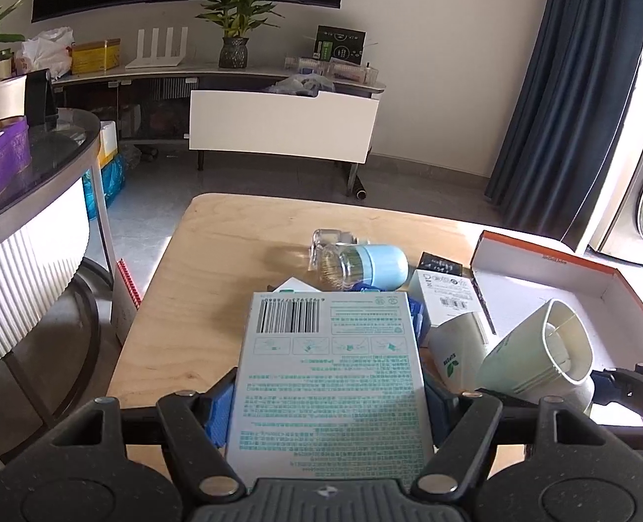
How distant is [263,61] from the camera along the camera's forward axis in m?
1.38

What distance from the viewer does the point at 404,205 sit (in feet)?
4.78

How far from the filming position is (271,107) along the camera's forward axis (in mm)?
1085

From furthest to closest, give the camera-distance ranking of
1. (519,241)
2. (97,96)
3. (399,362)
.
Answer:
1. (97,96)
2. (519,241)
3. (399,362)

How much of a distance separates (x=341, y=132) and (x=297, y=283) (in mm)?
977

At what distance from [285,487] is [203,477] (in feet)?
0.06

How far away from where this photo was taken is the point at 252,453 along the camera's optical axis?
10.5 centimetres

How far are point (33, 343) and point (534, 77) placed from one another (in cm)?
196.3

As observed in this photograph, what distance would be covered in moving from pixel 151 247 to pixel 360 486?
1057 millimetres

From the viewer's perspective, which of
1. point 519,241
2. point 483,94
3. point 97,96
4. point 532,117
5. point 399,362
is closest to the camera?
point 399,362

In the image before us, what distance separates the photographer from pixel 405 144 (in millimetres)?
1662

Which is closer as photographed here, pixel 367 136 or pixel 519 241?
pixel 519 241

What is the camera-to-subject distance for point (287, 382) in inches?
4.92

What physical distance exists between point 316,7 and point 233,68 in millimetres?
446

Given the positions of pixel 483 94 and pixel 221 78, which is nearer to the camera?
pixel 221 78

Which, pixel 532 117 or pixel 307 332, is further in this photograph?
pixel 532 117

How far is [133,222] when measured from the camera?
1078 mm

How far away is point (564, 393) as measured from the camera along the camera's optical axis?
0.14 meters

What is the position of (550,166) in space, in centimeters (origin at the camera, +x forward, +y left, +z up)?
(121.8, -88.9, 39.1)

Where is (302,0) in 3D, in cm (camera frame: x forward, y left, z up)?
(120.9, 8.1, 104.4)

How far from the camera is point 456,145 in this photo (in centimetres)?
165.5

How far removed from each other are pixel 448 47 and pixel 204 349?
1626 millimetres

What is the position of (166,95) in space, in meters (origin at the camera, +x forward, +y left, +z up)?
(1.253, 0.602, 0.654)
